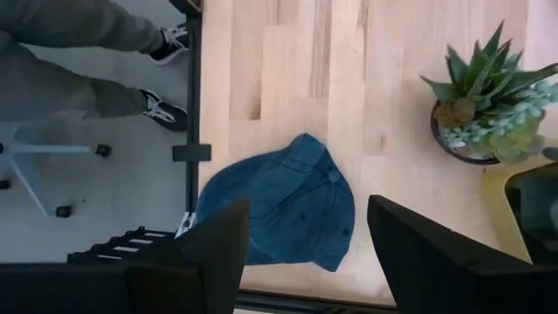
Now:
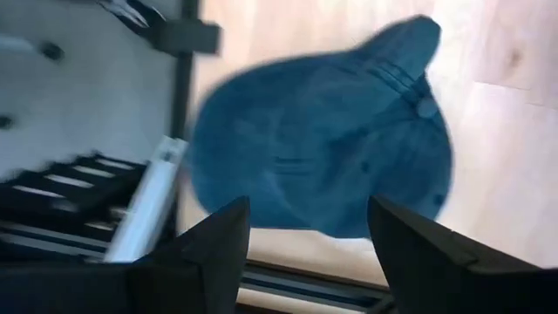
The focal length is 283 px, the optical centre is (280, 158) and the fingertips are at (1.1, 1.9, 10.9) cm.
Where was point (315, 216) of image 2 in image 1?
[272, 250]
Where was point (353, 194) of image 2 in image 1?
[295, 233]
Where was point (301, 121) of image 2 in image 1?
[255, 195]
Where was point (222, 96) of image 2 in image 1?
[212, 184]
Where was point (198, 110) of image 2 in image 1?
[200, 194]
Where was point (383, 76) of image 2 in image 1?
[293, 166]
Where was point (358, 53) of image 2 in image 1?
[284, 151]
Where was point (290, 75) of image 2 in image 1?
[250, 167]
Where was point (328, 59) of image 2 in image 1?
[269, 156]
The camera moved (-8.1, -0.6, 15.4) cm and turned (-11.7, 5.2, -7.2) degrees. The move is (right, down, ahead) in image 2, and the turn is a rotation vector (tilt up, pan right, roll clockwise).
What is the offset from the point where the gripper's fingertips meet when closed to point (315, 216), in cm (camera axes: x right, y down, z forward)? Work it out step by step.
Same point in image 1: (272, 250)
Lens distortion: small
Without the rotation = (272, 250) rotated by (11.7, -5.2, 7.2) degrees = (239, 187)
Shift in x = 239 - 315 = -76 px
Pixels from centre = 239 - 280 = -41 px
Depth = (focal length · move right - pixels from centre · move ahead) / shift = (283 · (-8.1) - (-41) · 15.4) / (-76) = (-2292.3 - (-631.4)) / (-76) = -1660.9 / (-76) = 21.9 cm
Right of the camera = (x - centre x) · depth / focal length = (315 - 280) · 21.9 / 283 = 2.7 cm
Down from the camera = (y - centre y) · depth / focal length = (216 - 158) · 21.9 / 283 = 4.5 cm
Offset = (right, down, depth) - fingertips = (2.7, 4.5, 21.9) - (1.1, 1.9, 10.9) = (1.6, 2.6, 11.0) cm
Between the fingers? no
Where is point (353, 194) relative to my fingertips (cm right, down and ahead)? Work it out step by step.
Same point in image 1: (295, 233)
Lens distortion: small
Without the rotation = (295, 233) rotated by (11.7, -5.2, 7.2) degrees = (264, 173)
Shift in x = 264 - 353 = -89 px
Pixels from centre = 264 - 280 = -16 px
Depth = (focal length · move right - pixels from centre · move ahead) / shift = (283 · (-8.1) - (-16) · 15.4) / (-89) = (-2292.3 - (-246.4)) / (-89) = -2045.9 / (-89) = 23.0 cm
Right of the camera = (x - centre x) · depth / focal length = (353 - 280) · 23.0 / 283 = 5.9 cm
Down from the camera = (y - centre y) · depth / focal length = (194 - 158) · 23.0 / 283 = 2.9 cm
Offset = (right, down, depth) - fingertips = (5.9, 2.9, 23.0) - (1.1, 1.9, 10.9) = (4.8, 1.0, 12.1) cm
Between the fingers? no
